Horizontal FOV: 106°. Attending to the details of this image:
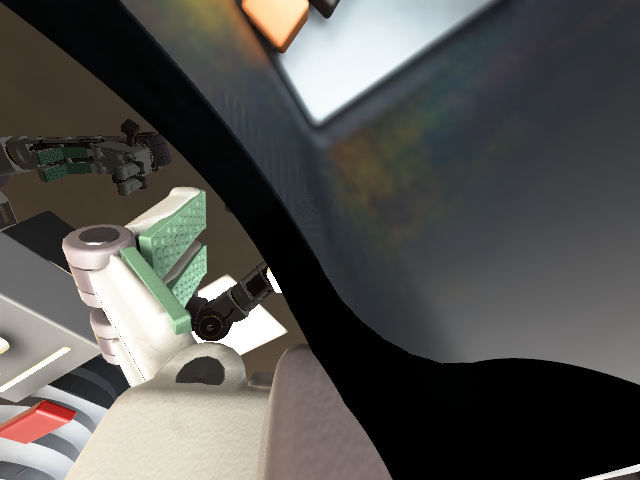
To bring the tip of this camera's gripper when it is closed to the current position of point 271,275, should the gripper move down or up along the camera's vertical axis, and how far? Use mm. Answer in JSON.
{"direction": "down", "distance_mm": 18}

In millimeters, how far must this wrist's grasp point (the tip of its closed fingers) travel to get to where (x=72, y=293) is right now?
185

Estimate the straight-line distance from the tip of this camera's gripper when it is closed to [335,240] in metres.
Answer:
0.108

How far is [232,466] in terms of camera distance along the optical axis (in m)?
0.033

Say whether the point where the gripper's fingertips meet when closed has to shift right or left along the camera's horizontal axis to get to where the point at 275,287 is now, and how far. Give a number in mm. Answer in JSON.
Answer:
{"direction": "left", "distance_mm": 27}

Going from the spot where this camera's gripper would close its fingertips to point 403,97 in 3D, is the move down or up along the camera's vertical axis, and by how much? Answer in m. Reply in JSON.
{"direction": "up", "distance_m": 0.054}

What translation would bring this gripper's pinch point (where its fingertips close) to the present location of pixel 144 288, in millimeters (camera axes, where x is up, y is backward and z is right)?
(-5, 77, -38)

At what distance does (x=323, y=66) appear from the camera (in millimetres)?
121

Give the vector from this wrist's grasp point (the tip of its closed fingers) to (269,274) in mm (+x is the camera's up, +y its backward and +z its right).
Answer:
(-18, -32, -30)

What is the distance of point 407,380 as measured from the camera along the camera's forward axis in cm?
1.9

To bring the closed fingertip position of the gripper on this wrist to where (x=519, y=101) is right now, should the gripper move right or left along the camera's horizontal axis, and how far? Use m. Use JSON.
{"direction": "right", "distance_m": 0.036}

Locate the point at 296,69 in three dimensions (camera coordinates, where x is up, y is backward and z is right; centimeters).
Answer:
(8.6, -12.1, -1.2)

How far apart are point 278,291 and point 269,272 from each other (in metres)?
0.018

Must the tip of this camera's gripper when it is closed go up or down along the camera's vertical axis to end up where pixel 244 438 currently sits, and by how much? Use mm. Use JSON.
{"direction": "down", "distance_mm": 24}

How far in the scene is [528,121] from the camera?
3.1 centimetres

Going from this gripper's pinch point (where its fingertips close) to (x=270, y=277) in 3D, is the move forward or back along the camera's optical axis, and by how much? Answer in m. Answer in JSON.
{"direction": "forward", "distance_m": 0.033}

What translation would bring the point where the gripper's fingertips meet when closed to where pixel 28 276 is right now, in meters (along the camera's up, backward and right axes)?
(-0.018, -0.024, -0.190)

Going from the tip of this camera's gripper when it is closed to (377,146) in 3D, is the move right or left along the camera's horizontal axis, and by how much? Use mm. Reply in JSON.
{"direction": "right", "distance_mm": 19}
